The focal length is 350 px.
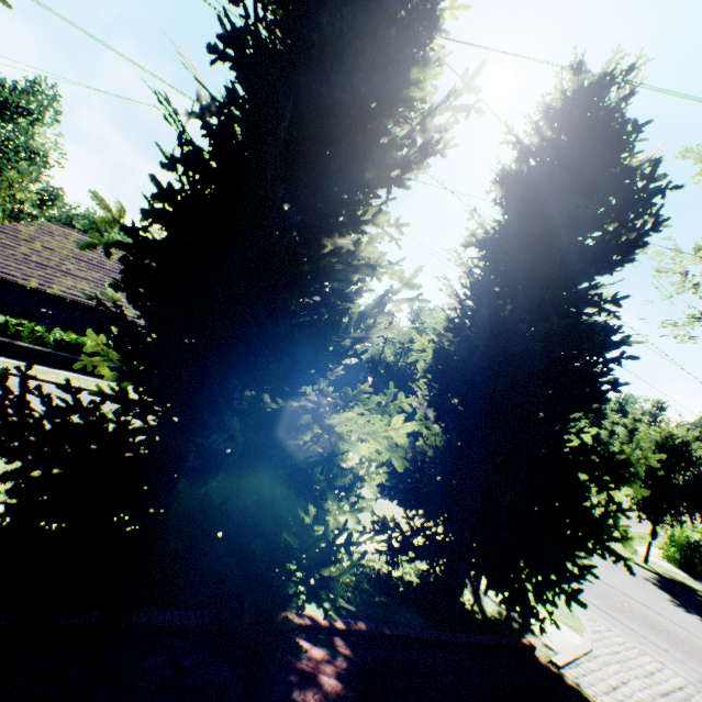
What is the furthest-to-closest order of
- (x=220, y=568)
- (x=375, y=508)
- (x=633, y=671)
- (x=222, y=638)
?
(x=375, y=508)
(x=633, y=671)
(x=220, y=568)
(x=222, y=638)

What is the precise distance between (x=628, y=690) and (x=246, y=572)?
779 cm

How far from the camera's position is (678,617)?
10.6m

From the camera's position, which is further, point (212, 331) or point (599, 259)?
point (599, 259)

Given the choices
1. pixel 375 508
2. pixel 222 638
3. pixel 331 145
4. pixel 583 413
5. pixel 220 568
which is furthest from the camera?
pixel 375 508

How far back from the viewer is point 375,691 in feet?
12.4

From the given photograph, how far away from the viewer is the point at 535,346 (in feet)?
20.6

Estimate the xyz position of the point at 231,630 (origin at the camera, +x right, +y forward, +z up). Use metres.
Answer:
(-1.25, 3.67, -2.93)

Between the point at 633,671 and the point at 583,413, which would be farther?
the point at 633,671

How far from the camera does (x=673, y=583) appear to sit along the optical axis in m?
14.1

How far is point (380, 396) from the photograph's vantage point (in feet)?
17.2

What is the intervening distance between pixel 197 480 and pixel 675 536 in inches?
914

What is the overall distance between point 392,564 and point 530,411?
3672 millimetres

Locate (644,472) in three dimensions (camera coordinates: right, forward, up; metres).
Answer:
(13.13, 15.74, -5.47)

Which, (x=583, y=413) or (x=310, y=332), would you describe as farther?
(x=583, y=413)

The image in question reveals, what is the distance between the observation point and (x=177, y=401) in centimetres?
455

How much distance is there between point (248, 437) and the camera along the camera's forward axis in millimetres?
3766

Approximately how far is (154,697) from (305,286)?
355 centimetres

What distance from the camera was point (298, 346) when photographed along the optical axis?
4.18m

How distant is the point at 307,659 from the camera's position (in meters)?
3.79

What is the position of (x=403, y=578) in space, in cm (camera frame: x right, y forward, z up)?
(115, 765, -496)

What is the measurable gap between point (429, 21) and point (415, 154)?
1644 mm

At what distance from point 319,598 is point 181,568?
163 centimetres
